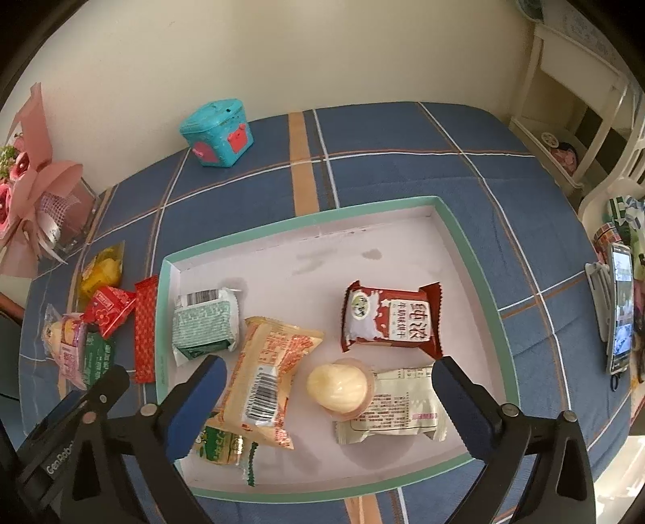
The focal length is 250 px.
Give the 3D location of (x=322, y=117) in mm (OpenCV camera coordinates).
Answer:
(-7, -275, 347)

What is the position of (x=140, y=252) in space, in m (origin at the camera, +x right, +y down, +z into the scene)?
(-0.252, -0.041, 0.265)

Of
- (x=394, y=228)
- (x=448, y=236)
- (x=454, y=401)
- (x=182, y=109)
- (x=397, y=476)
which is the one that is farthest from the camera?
(x=182, y=109)

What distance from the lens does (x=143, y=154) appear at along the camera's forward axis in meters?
0.343

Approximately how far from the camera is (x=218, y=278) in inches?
9.24

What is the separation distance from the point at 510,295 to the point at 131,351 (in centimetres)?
41.6

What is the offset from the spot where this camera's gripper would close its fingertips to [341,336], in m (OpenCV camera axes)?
(0.010, 0.005, 0.060)

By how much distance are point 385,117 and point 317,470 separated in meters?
0.472

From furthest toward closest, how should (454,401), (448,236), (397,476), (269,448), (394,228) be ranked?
(394,228) > (448,236) > (269,448) > (397,476) > (454,401)

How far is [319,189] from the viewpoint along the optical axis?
0.884ft

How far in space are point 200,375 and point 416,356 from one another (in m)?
0.164

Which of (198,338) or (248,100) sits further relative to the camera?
(248,100)

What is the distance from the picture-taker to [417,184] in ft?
0.861

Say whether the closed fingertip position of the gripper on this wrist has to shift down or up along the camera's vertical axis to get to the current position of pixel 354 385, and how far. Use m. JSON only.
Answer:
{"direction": "down", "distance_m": 0.031}

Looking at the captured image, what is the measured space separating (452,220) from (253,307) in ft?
0.670

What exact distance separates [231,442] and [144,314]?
16.9cm

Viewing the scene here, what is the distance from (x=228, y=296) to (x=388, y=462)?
194 mm

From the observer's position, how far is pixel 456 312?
20.0 cm

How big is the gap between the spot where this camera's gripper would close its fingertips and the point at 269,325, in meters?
0.070

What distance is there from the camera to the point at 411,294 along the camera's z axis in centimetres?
18.4

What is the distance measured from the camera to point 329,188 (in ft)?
0.881

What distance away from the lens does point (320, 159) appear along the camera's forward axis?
29.0 cm

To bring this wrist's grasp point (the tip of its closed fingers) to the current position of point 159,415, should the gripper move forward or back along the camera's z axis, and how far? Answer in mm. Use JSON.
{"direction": "back", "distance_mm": 72}

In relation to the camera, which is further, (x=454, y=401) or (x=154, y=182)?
(x=154, y=182)

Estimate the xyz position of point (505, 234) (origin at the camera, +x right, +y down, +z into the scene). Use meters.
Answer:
(0.206, -0.055, 0.228)

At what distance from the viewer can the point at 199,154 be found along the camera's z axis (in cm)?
29.7

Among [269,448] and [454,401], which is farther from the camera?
[269,448]
